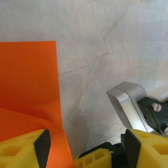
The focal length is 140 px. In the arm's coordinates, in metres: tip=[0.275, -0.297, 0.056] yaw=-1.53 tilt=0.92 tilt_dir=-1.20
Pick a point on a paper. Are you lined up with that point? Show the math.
Paper: at (14, 77)
Spot straight below the gripper: (52, 120)
Error right in the picture ≈ -0.027 m
Error up in the picture ≈ 0.040 m
Picture right, in the arm's axes = (cos(yaw), sin(yaw)) = (cos(-1.53), sin(-1.53)) = (0.041, -0.999)
Picture up, in the arm's axes = (-sin(yaw), cos(yaw)) = (0.999, 0.041)
Move = error right × picture right + error up × picture up = -0.027 × (0.041, -0.999) + 0.040 × (0.999, 0.041) = (0.039, 0.029) m
Goal = tip + move = (0.275, -0.297) + (0.039, 0.029) = (0.314, -0.268) m
Length of the move = √(0.039² + 0.029²) = 0.049 m
Lined up (within 0.02 m)? 0.049 ≥ 0.02, so no
